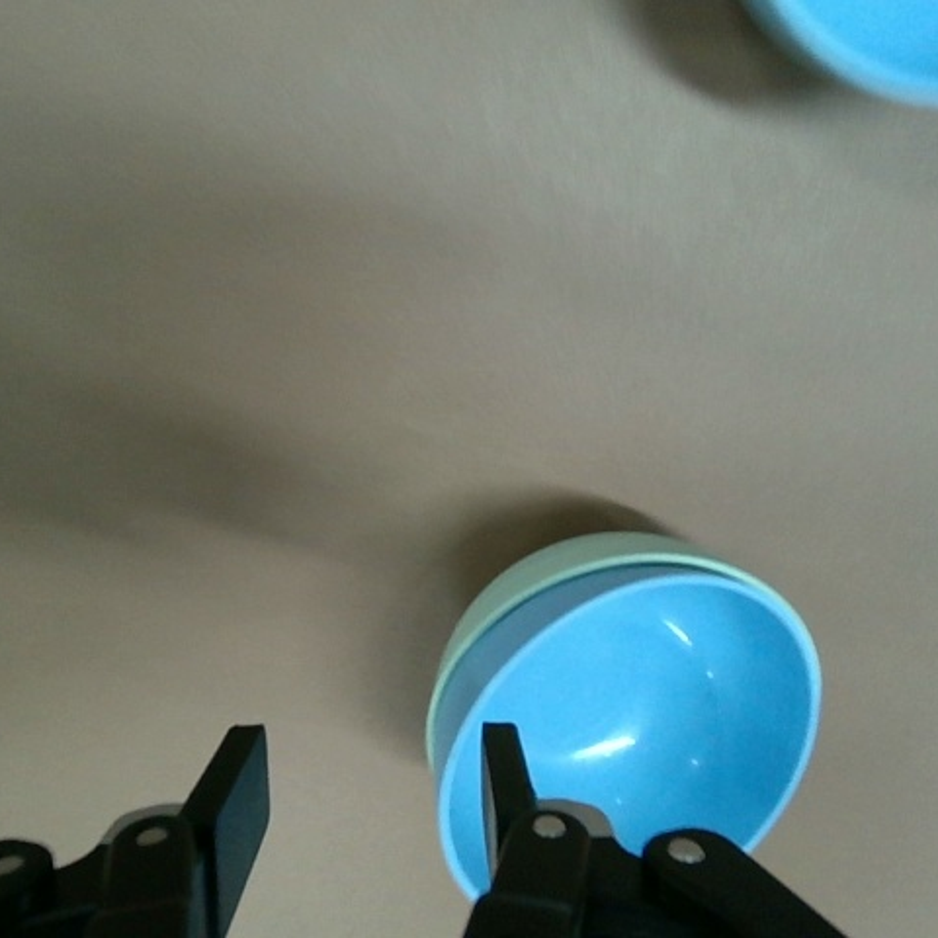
In the pointing direction, the distance still to close between the jaws and the bowl located at x=657, y=684 is 13 centimetres.
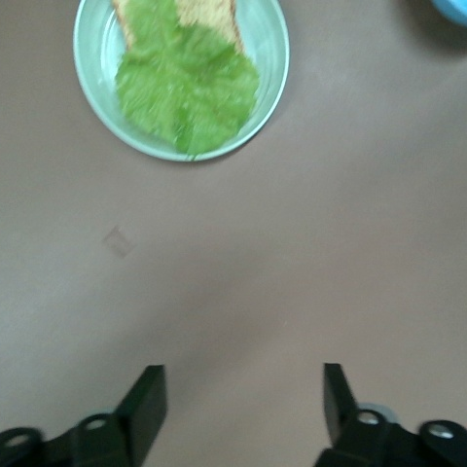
In the pointing direction, the distance still to close between the jaws and the green bowl located at x=97, y=36 is 21 centimetres.
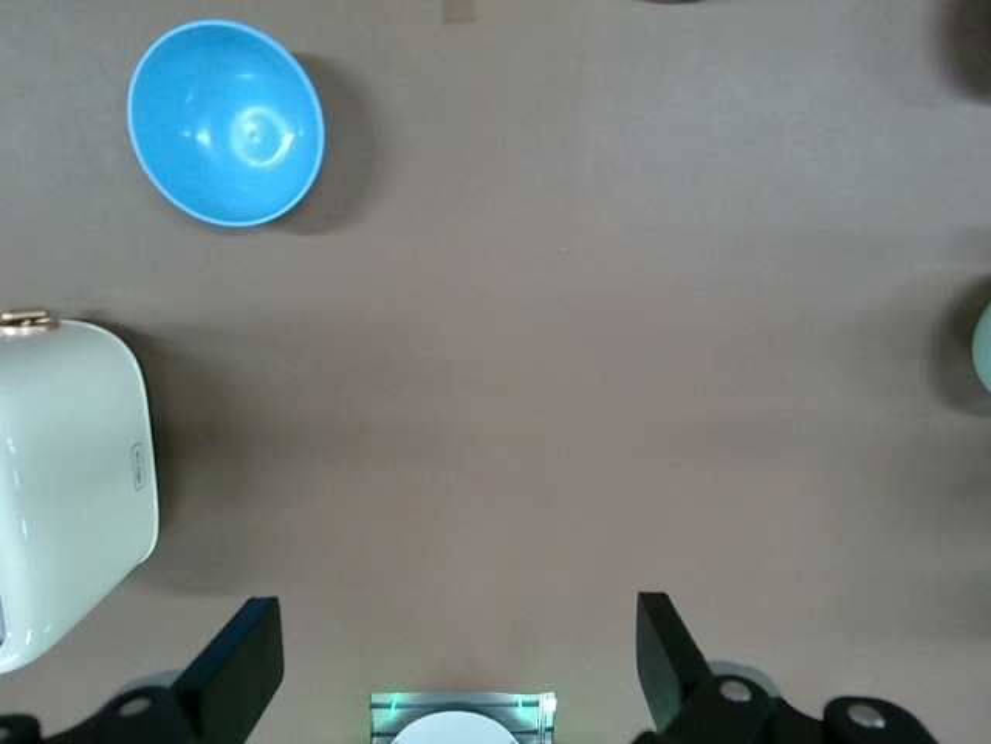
In the pointing direction, the distance still to close between the jaws and the bowl located at x=225, y=117 is 31 centimetres.
